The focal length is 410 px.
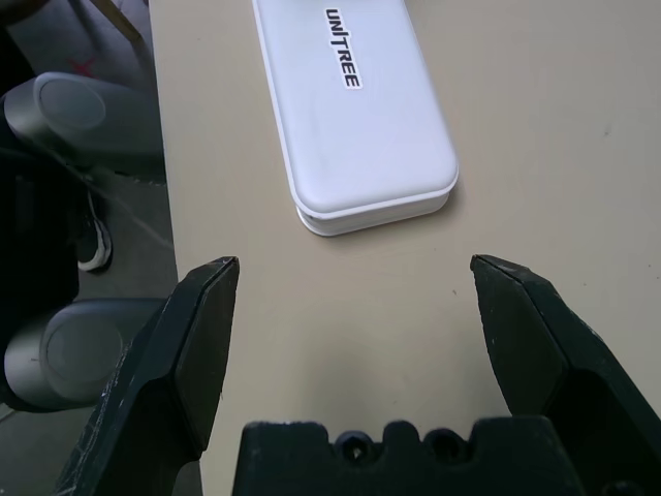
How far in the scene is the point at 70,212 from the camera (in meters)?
0.41

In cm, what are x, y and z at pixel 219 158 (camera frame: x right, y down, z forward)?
(-6.1, -5.2, 24.0)

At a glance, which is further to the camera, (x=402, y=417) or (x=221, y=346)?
(x=402, y=417)

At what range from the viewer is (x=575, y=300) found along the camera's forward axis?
0.21 metres

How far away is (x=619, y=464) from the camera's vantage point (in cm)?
6.8

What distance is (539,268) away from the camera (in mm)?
215

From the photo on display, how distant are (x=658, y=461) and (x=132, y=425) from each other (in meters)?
0.08

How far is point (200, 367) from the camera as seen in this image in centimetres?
8.8

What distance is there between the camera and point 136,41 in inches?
45.83

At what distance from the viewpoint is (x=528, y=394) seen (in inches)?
3.47

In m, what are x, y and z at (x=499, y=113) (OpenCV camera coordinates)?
(0.104, -0.079, 0.239)

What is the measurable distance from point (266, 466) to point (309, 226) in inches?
6.75

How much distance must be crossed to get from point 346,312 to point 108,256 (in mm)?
959

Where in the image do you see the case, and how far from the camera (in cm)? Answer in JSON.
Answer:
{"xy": [351, 113], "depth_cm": 21.3}

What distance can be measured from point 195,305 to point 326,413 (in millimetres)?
133

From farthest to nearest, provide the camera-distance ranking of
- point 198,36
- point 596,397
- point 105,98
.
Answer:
point 105,98 → point 198,36 → point 596,397

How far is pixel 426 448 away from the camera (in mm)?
59

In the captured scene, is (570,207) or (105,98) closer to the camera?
(570,207)
